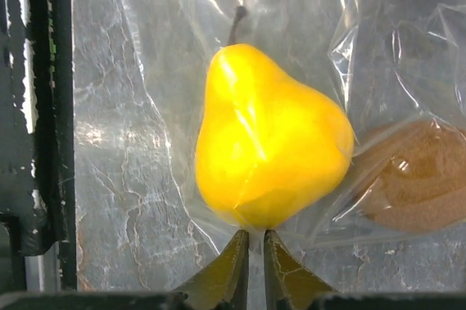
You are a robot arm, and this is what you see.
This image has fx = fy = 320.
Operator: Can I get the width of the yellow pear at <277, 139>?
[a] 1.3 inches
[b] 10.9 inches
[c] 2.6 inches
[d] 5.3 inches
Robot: c
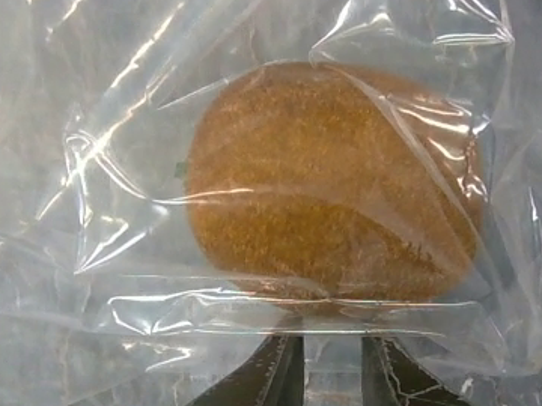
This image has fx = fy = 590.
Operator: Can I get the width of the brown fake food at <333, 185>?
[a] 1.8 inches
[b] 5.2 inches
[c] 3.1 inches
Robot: c
